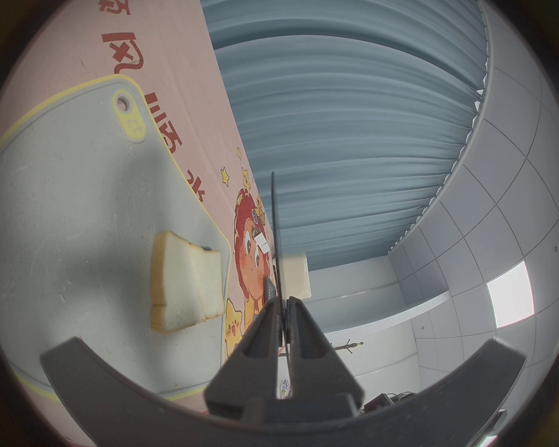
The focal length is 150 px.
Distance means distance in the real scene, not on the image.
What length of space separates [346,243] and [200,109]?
7.622 feet

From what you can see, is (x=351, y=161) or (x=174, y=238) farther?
(x=351, y=161)

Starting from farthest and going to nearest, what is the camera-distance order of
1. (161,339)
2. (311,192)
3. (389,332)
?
(389,332) > (311,192) > (161,339)

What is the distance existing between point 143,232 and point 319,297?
9.947 feet

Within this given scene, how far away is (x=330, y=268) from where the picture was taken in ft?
9.56

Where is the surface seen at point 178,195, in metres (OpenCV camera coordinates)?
(-0.100, -0.026, 0.132)

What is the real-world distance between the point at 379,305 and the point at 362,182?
248.5cm

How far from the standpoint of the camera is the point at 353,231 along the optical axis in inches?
75.26

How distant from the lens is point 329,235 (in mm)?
1919

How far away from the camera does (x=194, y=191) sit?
167mm

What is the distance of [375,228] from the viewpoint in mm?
1908

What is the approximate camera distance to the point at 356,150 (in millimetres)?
998

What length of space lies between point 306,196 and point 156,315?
1352mm

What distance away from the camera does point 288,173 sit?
1137 mm

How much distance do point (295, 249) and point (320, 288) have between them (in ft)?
4.00

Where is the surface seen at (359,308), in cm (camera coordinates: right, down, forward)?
(148.5, 160.1, 238.0)

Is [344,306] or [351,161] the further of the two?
[344,306]

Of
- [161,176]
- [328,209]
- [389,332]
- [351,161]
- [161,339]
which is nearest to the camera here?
[161,339]

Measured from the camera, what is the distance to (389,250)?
8.843 ft

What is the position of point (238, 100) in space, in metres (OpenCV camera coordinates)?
(-0.230, -0.695, 0.704)

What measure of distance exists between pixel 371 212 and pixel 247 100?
1.67 meters

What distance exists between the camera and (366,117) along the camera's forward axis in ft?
2.62
